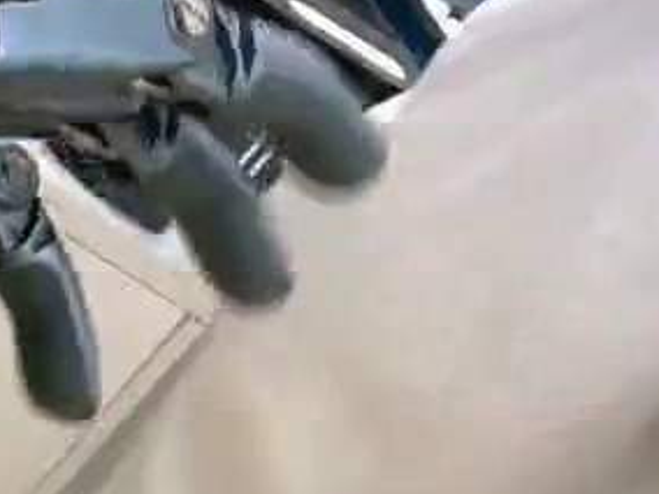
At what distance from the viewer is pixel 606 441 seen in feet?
1.556

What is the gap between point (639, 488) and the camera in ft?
1.555

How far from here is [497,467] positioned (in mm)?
483

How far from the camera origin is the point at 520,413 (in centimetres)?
48.4

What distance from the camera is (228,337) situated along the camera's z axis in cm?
55.4

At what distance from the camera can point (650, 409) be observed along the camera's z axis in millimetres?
471
